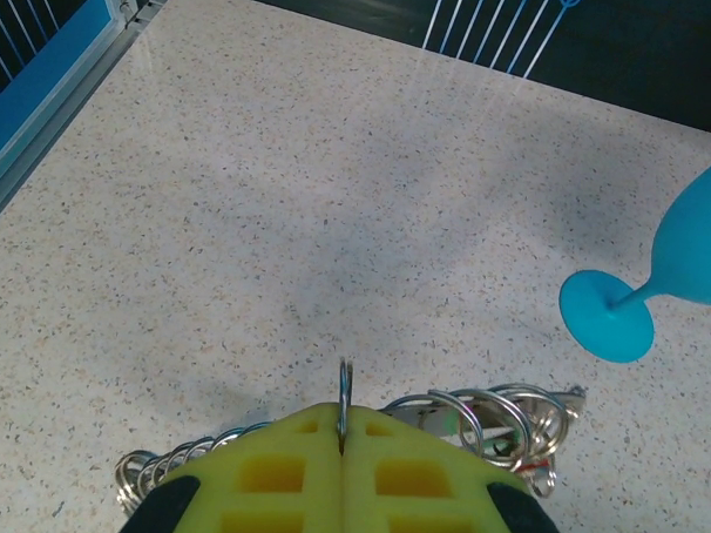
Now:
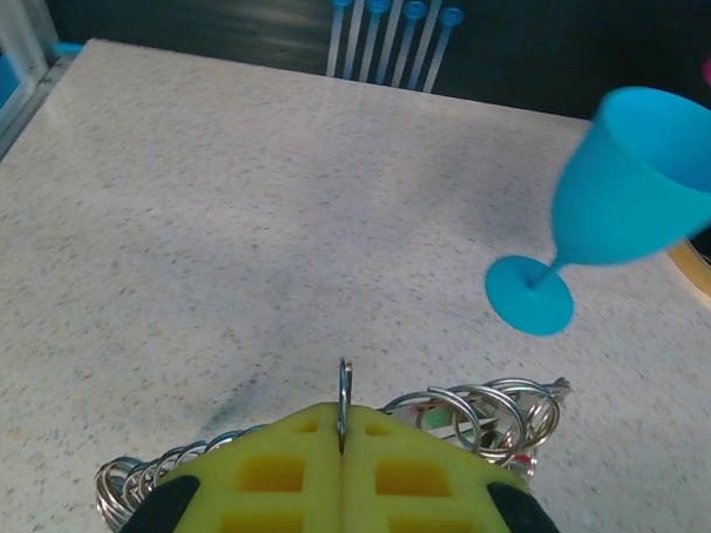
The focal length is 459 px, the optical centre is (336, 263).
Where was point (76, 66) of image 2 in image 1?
[167, 8]
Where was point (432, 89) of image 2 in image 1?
[529, 75]
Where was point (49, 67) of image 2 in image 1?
[141, 6]
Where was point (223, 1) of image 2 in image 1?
out of view
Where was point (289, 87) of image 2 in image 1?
[379, 55]
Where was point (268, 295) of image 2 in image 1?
[333, 274]
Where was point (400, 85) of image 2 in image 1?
[496, 66]
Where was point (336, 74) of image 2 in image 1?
[428, 46]
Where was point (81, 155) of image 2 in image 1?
[164, 103]
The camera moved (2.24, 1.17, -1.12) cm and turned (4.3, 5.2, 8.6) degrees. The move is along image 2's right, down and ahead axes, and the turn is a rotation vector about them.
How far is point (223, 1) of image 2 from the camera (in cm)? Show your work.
In image 1: out of view, so can't triangulate
Depth: about 45.5 cm
